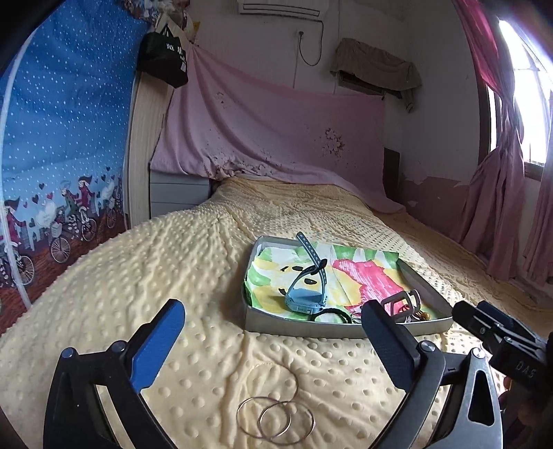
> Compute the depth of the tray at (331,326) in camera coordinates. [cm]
That's 22.4 centimeters.
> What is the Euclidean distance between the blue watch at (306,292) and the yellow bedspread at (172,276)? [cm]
19.7 centimeters
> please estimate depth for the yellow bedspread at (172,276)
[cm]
Roughly 28.8 centimeters.
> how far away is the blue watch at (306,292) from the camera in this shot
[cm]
Estimated at 29.4 centimeters.
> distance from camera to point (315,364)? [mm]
Somewhere near 191 millimeters.
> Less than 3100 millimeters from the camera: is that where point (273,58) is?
Yes.
